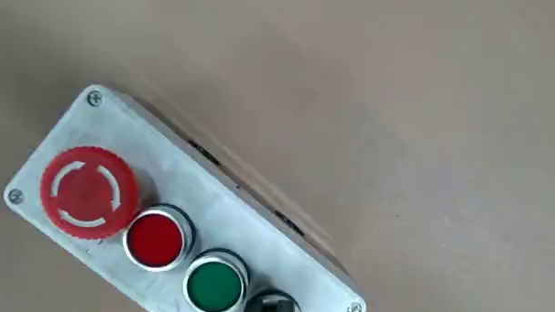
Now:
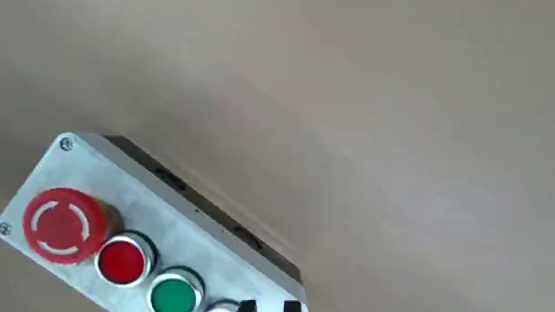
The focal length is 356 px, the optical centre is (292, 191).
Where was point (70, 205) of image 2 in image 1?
[99, 167]
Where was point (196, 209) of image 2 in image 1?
[237, 186]
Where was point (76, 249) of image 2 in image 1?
[103, 221]
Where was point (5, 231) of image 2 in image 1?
[15, 200]
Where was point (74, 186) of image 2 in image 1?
[104, 145]
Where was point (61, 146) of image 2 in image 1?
[88, 100]
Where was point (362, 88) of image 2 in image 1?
[423, 61]
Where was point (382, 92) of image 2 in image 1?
[445, 67]
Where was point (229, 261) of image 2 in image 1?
[280, 245]
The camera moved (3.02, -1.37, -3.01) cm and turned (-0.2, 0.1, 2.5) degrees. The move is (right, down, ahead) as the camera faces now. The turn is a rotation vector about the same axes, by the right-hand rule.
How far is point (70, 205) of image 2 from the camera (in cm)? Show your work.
In image 1: (99, 167)
Lens distortion: small
Without the rotation = (99, 167) rotated by (0.2, -0.1, -2.5) degrees = (97, 174)
Disparity in y = 174 − 205 = -31 px
Pixels from centre = 174 − 191 = -17 px
Depth = (focal length × move down − pixels from centre × move ahead) / disparity = (356 × (-1.37) − (-17) × (-3.01)) / (-31) = (-487.72 − 51.17) / (-31) = -538.89 / (-31) = 17.4 cm
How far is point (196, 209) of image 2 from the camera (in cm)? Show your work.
In image 1: (237, 186)
Lens distortion: small
Without the rotation = (237, 186) rotated by (0.2, -0.1, -2.5) degrees = (236, 187)
Disparity in x = 236 − 196 = 40 px
Pixels from centre = 236 − 292 = -56 px
Depth = (focal length × move right − pixels from centre × move ahead) / disparity = (356 × 3.02 − (-56) × (-3.01)) / 40 = (1075.12 − 168.56) / 40 = 906.56 / 40 = 22.7 cm
